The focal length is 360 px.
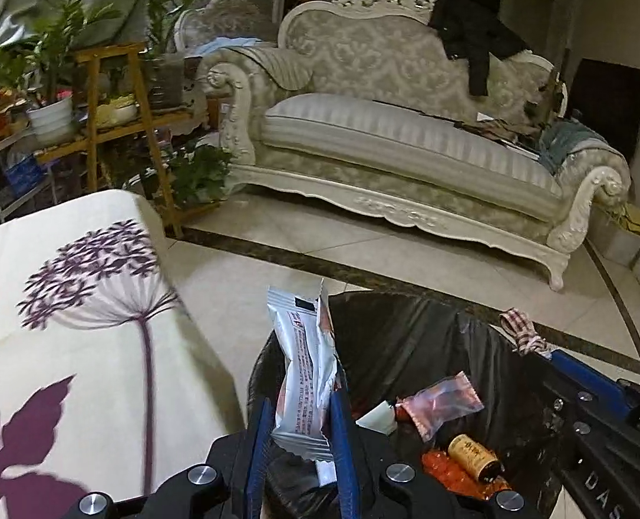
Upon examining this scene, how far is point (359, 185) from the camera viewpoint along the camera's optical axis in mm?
1467

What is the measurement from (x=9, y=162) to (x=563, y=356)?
1522 millimetres

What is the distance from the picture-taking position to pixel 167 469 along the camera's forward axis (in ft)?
0.403

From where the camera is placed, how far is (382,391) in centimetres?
35.3

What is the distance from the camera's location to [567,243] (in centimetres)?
131.4

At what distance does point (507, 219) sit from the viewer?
1.366 metres

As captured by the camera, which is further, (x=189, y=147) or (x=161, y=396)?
(x=189, y=147)

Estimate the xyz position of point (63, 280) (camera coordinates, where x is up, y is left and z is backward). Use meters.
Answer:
(-0.008, 0.180, -0.209)

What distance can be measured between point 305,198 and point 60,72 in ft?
3.966

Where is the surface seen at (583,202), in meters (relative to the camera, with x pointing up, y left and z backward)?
(0.290, -1.105, -1.218)

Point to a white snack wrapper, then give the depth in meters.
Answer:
(304, 368), 0.122 meters

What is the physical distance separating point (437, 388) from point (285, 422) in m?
0.255

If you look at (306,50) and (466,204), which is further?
(306,50)

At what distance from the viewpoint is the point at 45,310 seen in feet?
0.602

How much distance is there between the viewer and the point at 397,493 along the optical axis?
0.217 ft

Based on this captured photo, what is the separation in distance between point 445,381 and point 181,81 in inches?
48.73

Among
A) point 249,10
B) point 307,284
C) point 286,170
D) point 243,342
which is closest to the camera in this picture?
point 243,342

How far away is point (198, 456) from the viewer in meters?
0.131

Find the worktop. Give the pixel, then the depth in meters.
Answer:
(59, 368), 0.154 meters
